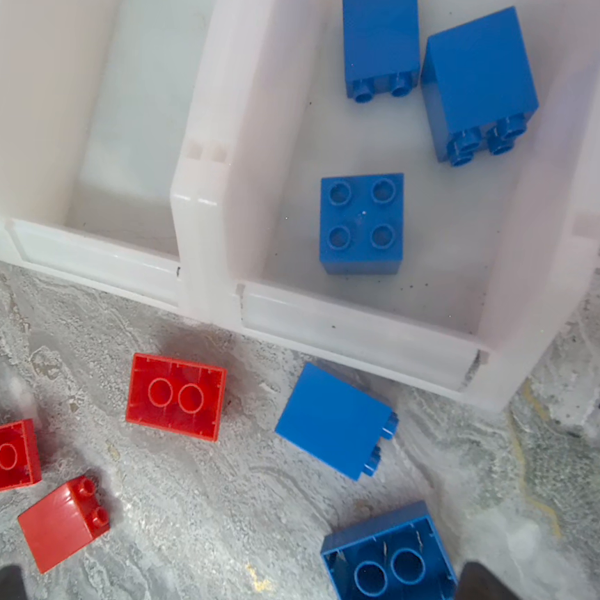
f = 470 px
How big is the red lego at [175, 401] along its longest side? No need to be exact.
Somewhere around 0.05 metres.
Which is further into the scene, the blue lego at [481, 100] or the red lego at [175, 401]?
The red lego is more distant.
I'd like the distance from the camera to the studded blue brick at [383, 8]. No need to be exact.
It's 0.20 metres away.
